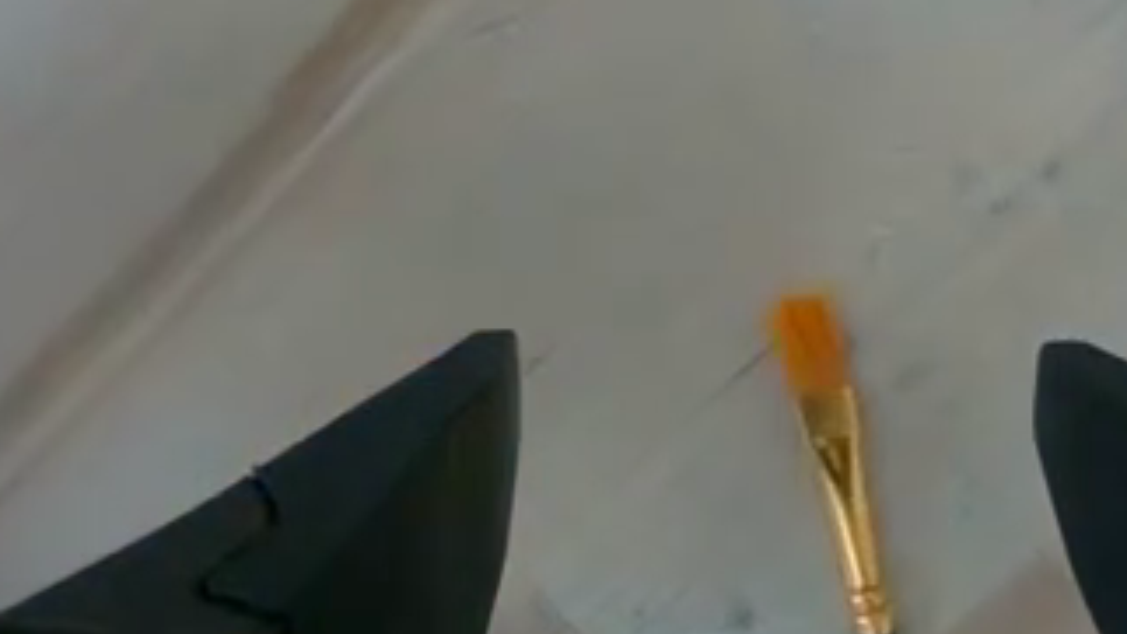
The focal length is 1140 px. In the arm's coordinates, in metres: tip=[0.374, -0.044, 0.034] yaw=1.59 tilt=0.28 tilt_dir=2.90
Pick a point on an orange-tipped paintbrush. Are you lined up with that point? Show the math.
Orange-tipped paintbrush: at (803, 320)
Where the gripper would land: (751, 335)
Error right in the image: about 0.006 m
Error up in the image: about 0.002 m
Image right, in the arm's axes = (cos(yaw), sin(yaw)) = (cos(1.59), sin(1.59)) = (-0.019, 1.000)
Image up, in the arm's axes = (-sin(yaw), cos(yaw)) = (-1.000, -0.019)
Move = error right * image right + error up * image up = 0.006 * (-0.019, 1.000) + 0.002 * (-1.000, -0.019) = (-0.002, 0.006) m
New position = tip + move = (0.374, -0.044) + (-0.002, 0.006) = (0.372, -0.038) m
Distance to move = sqrt((-0.002)^2 + 0.006^2) = 0.006 m
Lined up (within 0.02 m)? 0.006 < 0.02, so yes
